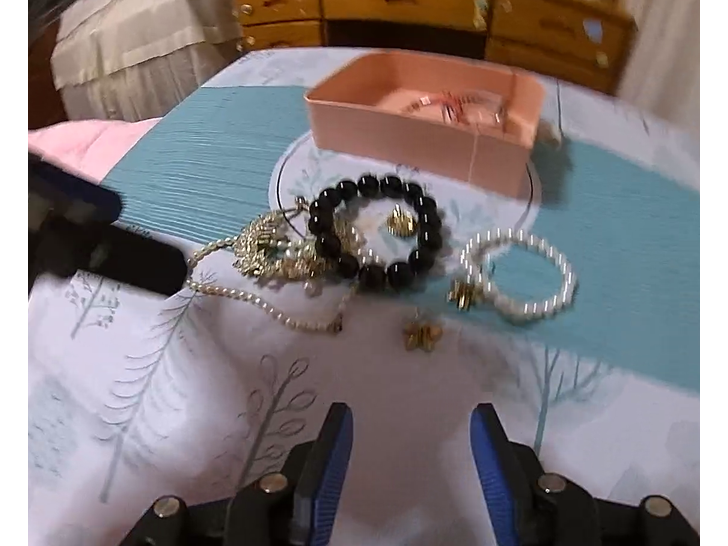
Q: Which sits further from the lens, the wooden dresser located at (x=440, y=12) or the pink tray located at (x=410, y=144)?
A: the wooden dresser
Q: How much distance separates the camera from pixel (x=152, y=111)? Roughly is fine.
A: 134 cm
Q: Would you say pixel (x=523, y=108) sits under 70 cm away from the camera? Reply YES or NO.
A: YES
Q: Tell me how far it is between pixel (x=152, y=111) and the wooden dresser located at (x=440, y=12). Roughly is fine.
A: 126 cm
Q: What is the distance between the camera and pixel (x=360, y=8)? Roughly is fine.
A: 86 cm
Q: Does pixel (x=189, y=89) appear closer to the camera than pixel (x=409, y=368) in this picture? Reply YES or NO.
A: NO
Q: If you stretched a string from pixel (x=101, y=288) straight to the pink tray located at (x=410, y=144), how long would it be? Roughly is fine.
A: 26 cm
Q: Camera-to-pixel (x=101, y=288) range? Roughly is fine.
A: 24 cm
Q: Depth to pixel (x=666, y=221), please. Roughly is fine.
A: 23 cm
